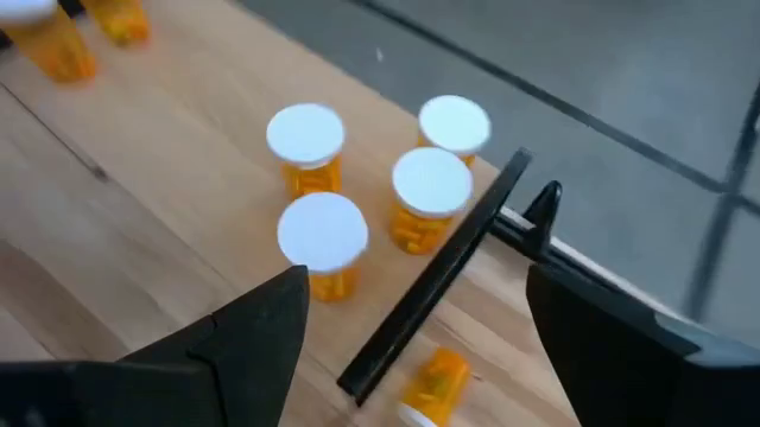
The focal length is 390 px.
Operator: In gripper-forward terms, how far away is the bottle at pixel (38, 25) from the tips? Use inches.
Robot: 7.9 inches
Operator: After going 7 inches forward, am I still short of the white cap at pixel (323, 231)? Reply YES or NO.
Robot: NO
Operator: In the image from the wrist camera, what shift lines the gripper up on the bottle at pixel (38, 25)? Use inches.
Robot: Left 10.1 inches and up 3.3 inches
Operator: Does the extended centerline of the gripper come within 1 inch of the white cap at pixel (323, 231)? Reply YES or NO.
Robot: NO
